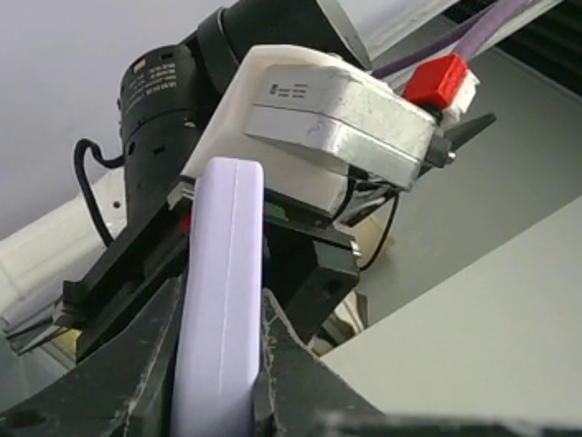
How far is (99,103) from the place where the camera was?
2.651 feet

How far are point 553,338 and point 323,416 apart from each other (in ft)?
8.371

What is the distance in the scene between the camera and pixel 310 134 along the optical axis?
6.84 inches

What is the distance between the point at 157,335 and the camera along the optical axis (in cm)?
10.5

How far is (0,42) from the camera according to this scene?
0.716 metres

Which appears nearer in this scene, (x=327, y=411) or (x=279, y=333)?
(x=327, y=411)

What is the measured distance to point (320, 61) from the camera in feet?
0.582

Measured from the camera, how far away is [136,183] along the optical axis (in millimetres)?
252

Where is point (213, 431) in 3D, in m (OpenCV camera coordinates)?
(-0.011, 0.030, 0.090)

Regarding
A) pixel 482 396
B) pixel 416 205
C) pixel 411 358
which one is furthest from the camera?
pixel 416 205

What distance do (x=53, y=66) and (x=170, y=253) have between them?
62.8cm

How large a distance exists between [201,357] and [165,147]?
16.9 centimetres

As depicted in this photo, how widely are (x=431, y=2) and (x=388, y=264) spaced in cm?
218.2

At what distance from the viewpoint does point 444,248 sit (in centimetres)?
299.7

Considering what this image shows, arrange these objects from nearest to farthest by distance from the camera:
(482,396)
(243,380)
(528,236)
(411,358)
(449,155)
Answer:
(243,380), (449,155), (482,396), (411,358), (528,236)

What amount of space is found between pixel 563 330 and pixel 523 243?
1.433 feet

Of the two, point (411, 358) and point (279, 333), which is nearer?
point (279, 333)

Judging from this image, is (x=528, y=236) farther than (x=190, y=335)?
Yes

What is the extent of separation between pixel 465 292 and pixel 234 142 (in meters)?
2.583

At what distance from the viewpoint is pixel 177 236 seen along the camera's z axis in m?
0.213

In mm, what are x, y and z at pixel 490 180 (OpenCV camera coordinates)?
(952, -181, 3183)

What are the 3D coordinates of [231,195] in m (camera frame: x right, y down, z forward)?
(-0.012, -0.004, 0.125)

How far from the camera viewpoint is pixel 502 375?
7.798 feet
